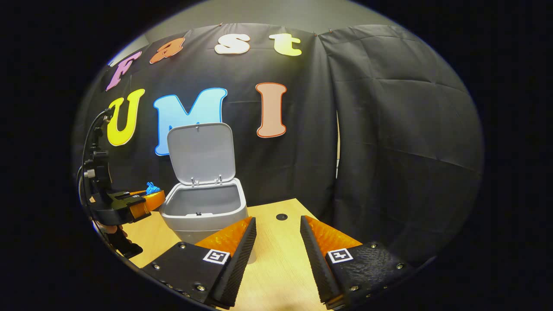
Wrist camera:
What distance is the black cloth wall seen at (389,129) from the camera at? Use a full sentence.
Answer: Measured from the camera, the black cloth wall seen at (389,129) is 0.420 meters away.
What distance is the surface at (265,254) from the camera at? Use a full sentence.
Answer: Measured from the camera, the surface at (265,254) is 0.386 meters away.
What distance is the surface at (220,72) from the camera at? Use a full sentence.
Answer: Measured from the camera, the surface at (220,72) is 0.461 meters away.
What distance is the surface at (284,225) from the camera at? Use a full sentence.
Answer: Measured from the camera, the surface at (284,225) is 0.555 meters away.
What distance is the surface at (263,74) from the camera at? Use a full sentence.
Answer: Measured from the camera, the surface at (263,74) is 0.535 meters away.
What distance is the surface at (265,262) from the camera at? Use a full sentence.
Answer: Measured from the camera, the surface at (265,262) is 0.341 meters away.
